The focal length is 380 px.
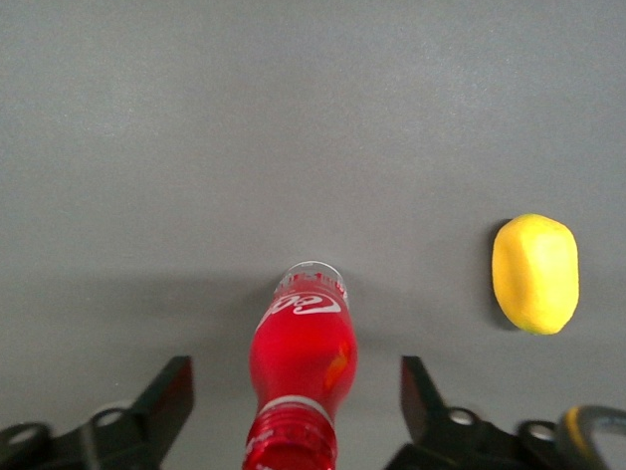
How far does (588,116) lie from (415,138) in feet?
0.418

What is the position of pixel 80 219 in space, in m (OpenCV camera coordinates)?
(-0.174, -0.012, 0.286)

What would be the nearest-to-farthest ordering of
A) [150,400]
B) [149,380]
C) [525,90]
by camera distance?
[150,400], [525,90], [149,380]

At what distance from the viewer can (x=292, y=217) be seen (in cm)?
28.5

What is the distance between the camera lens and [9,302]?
29.5cm

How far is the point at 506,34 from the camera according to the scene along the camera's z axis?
0.881 feet

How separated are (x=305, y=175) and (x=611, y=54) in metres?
0.235

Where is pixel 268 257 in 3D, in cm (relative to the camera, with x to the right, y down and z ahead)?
(-3.3, 1.7, 28.8)

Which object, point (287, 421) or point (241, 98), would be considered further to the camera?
point (241, 98)

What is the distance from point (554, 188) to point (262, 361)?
0.252 metres

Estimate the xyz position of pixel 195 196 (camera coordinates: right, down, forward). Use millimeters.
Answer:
(-87, -28, 283)

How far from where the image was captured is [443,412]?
100 millimetres

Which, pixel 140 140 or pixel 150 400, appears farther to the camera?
pixel 140 140

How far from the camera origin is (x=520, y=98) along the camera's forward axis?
27.3cm

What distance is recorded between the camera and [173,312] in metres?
0.294

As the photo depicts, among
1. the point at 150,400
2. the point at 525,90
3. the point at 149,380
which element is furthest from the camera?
the point at 149,380

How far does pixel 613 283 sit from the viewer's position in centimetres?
28.9

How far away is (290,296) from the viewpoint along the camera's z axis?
20.4 centimetres

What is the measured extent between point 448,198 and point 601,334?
0.163 m

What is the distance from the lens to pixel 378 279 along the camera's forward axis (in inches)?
11.40

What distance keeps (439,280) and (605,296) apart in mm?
130

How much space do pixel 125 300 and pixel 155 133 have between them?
128 mm
